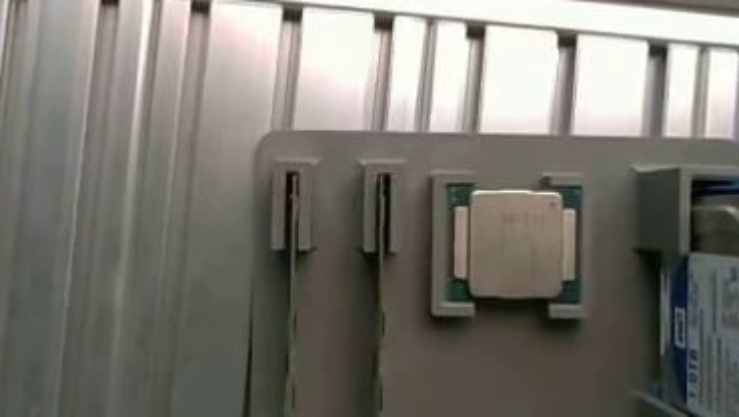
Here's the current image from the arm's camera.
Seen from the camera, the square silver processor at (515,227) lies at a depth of 32 cm.
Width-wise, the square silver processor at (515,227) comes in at 4 cm.
